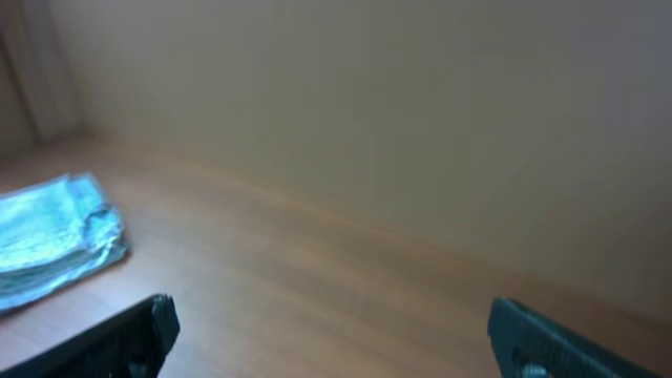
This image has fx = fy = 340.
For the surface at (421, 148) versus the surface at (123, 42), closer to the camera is the surface at (421, 148).
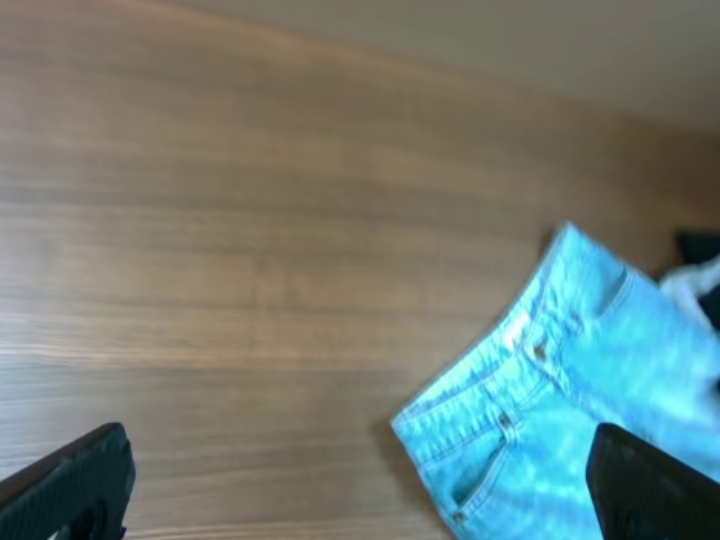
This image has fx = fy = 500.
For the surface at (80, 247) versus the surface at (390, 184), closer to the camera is the surface at (80, 247).
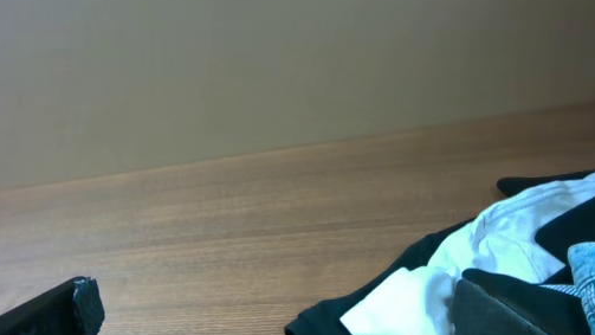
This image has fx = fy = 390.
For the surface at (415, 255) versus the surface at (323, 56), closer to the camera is the surface at (415, 255).
